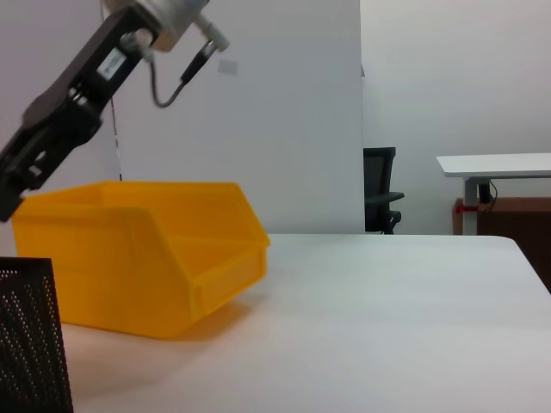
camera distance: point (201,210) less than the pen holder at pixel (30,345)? No
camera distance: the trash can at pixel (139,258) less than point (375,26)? Yes
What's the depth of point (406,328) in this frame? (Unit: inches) 18.0 in
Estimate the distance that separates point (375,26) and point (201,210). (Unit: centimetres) 241.3 cm
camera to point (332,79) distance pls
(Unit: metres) 0.776 m
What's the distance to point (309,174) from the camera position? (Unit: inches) 32.0 in
